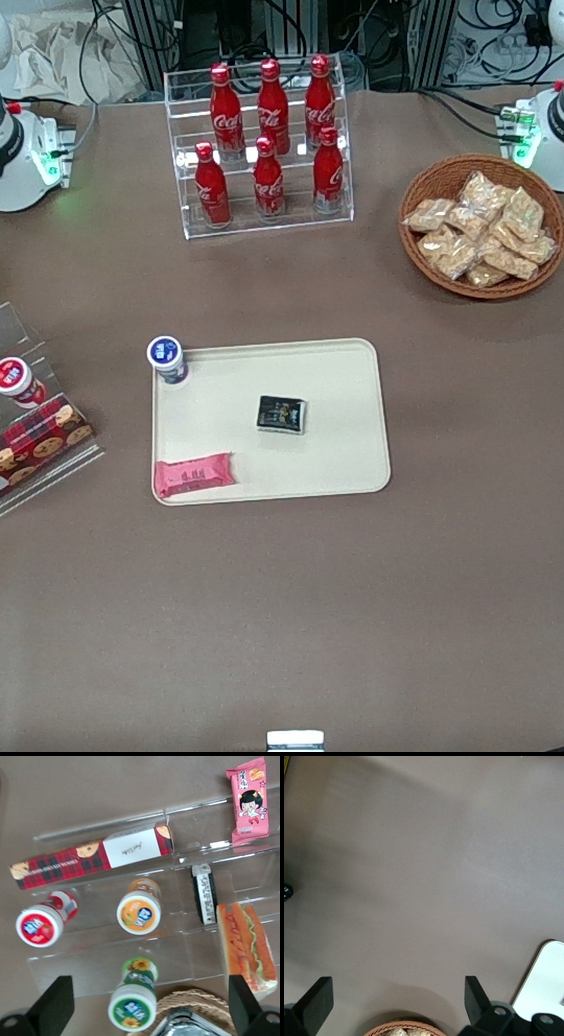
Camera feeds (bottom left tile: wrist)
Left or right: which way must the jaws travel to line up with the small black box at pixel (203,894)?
right
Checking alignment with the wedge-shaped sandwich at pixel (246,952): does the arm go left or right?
right
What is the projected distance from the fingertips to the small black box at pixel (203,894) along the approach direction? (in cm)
20.8
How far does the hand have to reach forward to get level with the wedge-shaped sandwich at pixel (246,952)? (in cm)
13.8
